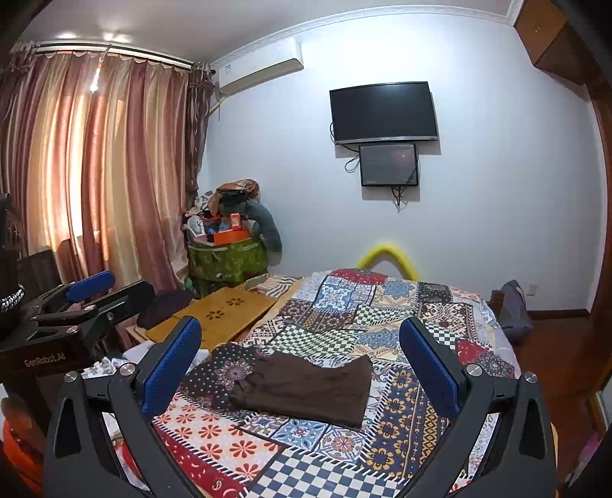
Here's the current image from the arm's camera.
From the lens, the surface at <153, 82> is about 1.39 m away.
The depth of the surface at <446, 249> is 1.42 m.
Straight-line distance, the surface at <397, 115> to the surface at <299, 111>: 0.77 m.
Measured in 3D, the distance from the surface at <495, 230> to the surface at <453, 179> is 0.47 m.
